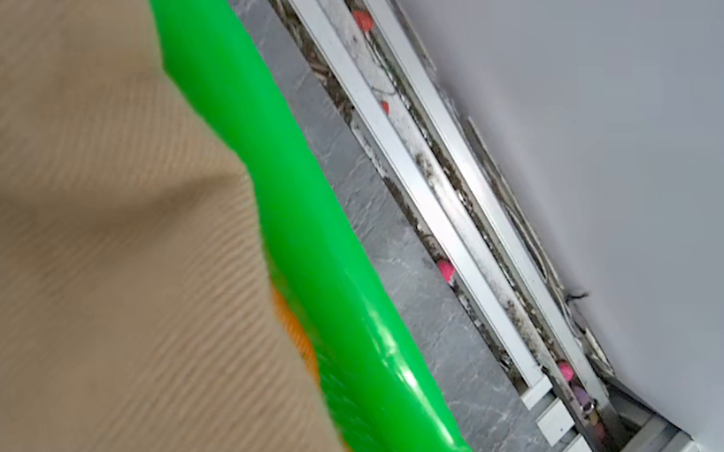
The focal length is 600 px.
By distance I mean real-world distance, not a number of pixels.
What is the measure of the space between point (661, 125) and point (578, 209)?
3.59 inches

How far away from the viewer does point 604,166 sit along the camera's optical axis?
24.8cm

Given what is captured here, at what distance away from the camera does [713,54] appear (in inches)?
6.52

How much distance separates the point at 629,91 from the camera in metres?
0.201

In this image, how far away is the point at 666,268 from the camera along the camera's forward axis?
10.29 inches

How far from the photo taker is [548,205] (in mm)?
308

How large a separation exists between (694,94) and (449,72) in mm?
130

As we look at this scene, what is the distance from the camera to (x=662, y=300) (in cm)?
28.1

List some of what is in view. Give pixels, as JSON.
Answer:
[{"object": "green basket", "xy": [356, 308]}]

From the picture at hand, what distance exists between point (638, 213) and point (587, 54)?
7.3 centimetres

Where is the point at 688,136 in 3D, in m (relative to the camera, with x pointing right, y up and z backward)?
(0.099, 0.025, -0.193)

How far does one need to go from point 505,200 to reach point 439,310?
0.091 metres

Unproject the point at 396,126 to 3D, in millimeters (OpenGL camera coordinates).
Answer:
(15, 43, -286)

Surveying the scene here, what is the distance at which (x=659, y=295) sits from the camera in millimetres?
283

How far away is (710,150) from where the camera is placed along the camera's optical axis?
19.0 cm
